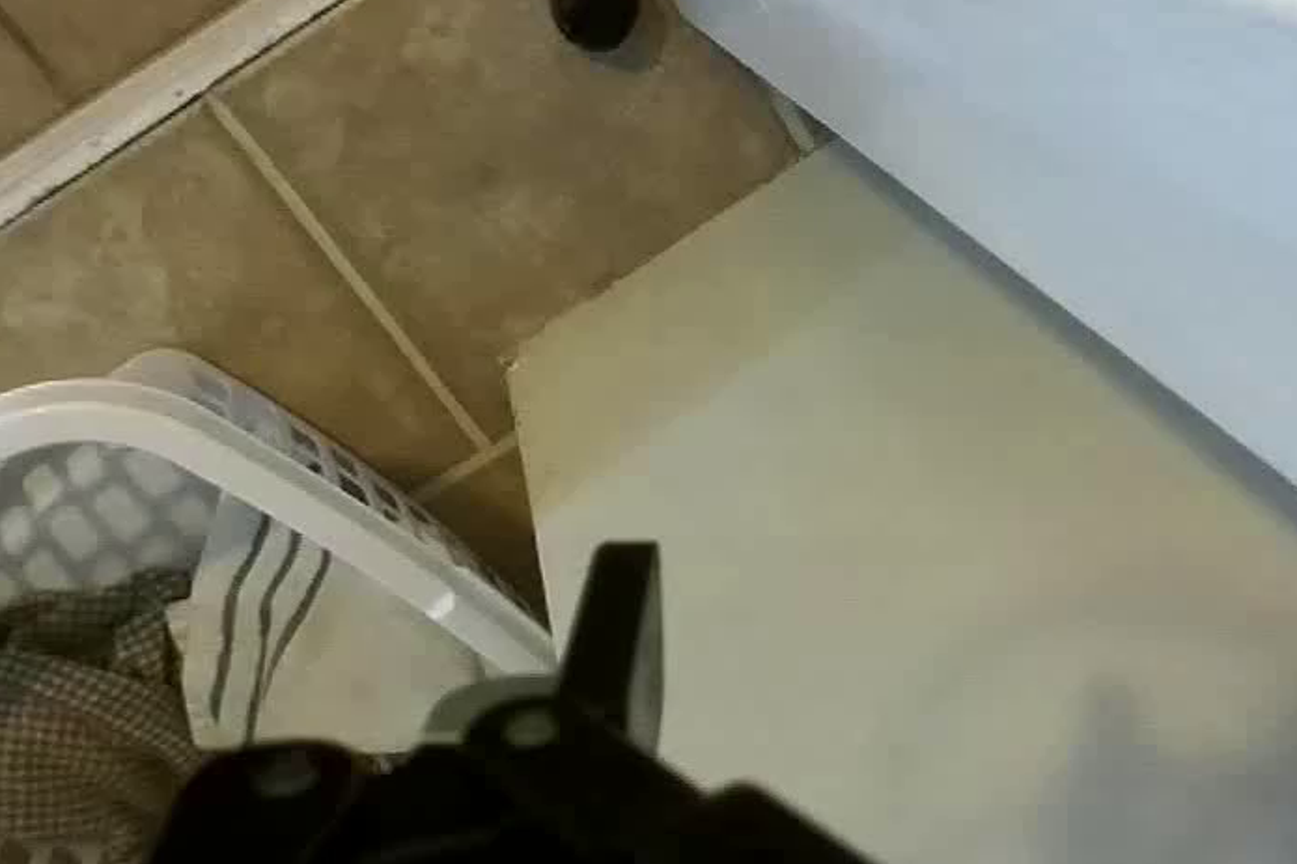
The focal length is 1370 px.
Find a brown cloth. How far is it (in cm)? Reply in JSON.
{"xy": [84, 752], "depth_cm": 85.4}
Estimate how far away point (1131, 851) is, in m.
0.375
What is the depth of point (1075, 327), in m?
0.587
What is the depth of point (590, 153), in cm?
91.4
